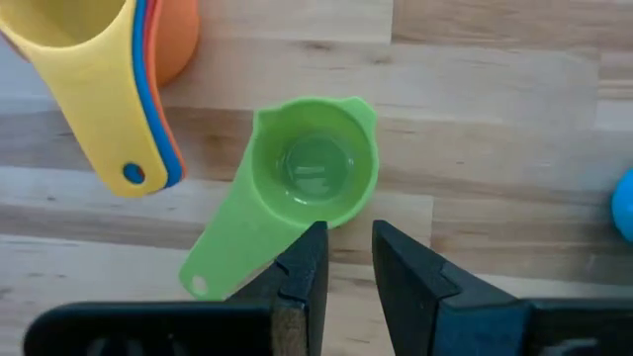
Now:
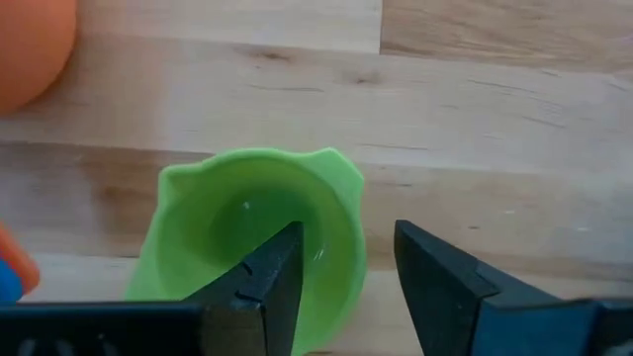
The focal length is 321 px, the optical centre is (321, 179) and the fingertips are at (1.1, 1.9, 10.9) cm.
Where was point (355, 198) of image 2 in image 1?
[372, 126]
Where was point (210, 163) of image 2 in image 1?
[286, 105]
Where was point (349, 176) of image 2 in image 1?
[368, 113]
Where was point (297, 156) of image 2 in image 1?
[336, 101]
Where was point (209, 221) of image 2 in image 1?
[279, 152]
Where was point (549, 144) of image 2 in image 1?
[517, 103]
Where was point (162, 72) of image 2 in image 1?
[250, 60]
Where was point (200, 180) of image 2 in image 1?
[279, 117]
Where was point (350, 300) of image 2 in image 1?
[363, 200]
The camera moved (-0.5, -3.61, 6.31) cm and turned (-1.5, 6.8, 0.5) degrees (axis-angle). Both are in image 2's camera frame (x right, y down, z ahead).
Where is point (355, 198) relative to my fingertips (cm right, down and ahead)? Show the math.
Same point in image 1: (372, 126)
Lens distortion: small
Without the rotation = (372, 126) rotated by (1.5, -6.8, -0.5) degrees = (333, 118)
Parallax in y = 118 − 198 = -80 px
Pixels from centre = 118 − 179 = -61 px
Depth = (focal length × move down − pixels from centre × move ahead) ÷ parallax = (321 × (-3.61) − (-61) × 6.31) ÷ (-80) = (-1158.81 − (-384.91)) ÷ (-80) = -773.9 ÷ (-80) = 9.7 cm
Right of the camera = (x − centre x) × depth ÷ focal length = (355 − 321) × 9.7 ÷ 321 = 1.0 cm
Down from the camera = (y − centre y) × depth ÷ focal length = (198 − 179) × 9.7 ÷ 321 = 0.6 cm
From the fingertips = (right, down, depth) − fingertips = (1.0, 0.6, 9.7) − (1.1, 1.9, 10.9) = (-0.1, -1.3, -1.2) cm
Would closing now pinch that exact spot? maybe
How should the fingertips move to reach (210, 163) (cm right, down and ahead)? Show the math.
Same point in image 1: (286, 105)
Lens distortion: small
Without the rotation = (286, 105) rotated by (1.5, -6.8, -0.5) degrees = (246, 95)
Parallax in y = 95 − 163 = -68 px
Pixels from centre = 95 − 179 = -84 px
Depth = (focal length × move down − pixels from centre × move ahead) ÷ parallax = (321 × (-3.61) − (-84) × 6.31) ÷ (-68) = (-1158.81 − (-530.04)) ÷ (-68) = -628.77 ÷ (-68) = 9.2 cm
Right of the camera = (x − centre x) × depth ÷ focal length = (210 − 321) × 9.2 ÷ 321 = -3.2 cm
Down from the camera = (y − centre y) × depth ÷ focal length = (163 − 179) × 9.2 ÷ 321 = -0.5 cm
From the fingertips = (right, down, depth) − fingertips = (-3.2, -0.5, 9.2) − (1.1, 1.9, 10.9) = (-4.3, -2.4, -1.7) cm
Would closing now pinch that exact spot? no
